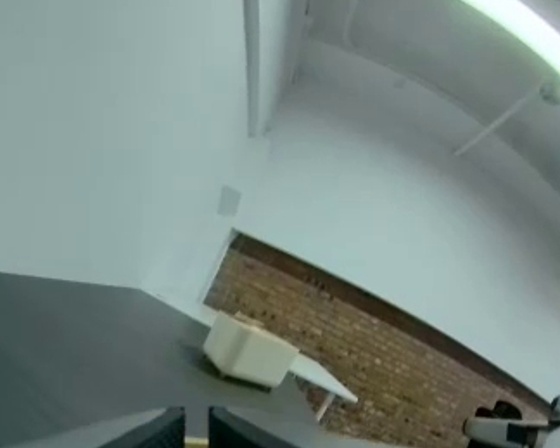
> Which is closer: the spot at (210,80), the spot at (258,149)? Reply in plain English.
Closer: the spot at (210,80)
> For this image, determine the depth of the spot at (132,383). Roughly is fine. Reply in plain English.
Close to 270 mm.
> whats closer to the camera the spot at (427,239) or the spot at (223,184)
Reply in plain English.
It's the spot at (223,184).
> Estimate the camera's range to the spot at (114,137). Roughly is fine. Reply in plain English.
I'd estimate 605 mm.
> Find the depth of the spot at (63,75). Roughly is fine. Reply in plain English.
About 383 mm from the camera.
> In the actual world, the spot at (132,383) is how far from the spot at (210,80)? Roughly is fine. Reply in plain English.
approx 1136 mm
